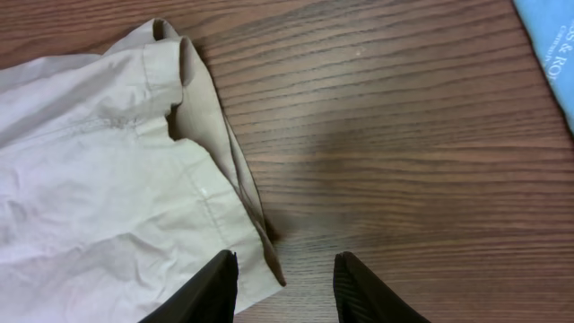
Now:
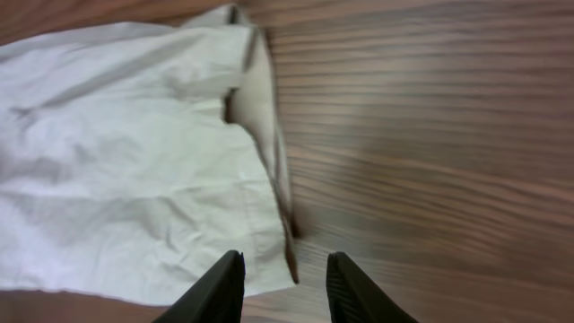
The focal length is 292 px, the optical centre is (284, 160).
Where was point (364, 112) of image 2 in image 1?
[311, 108]
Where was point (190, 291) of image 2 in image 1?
on the gripper
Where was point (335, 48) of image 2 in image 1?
[269, 50]
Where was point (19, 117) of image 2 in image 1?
out of view
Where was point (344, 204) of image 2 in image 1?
[312, 203]
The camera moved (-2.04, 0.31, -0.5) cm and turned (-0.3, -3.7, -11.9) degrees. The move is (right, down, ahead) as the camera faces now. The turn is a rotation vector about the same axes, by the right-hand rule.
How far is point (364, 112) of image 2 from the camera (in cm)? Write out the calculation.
Match in image 1: (311, 108)
Lens distortion: small
Without the rotation = (311, 108) rotated by (0.3, 3.7, 11.9) degrees = (341, 115)
Parallax in x = 341 - 364 = -23 px
Pixels from centre = 341 - 284 = 57 px
Depth = (focal length × move right - pixels from centre × move ahead) / parallax = (292 × (-2.04) - 57 × (-0.5)) / (-23) = (-595.68 - (-28.5)) / (-23) = -567.18 / (-23) = 24.7 cm
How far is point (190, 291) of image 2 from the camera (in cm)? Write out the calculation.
Match in image 1: it moves with the camera, so can't triangulate
Estimated depth ≈ 6.5 cm
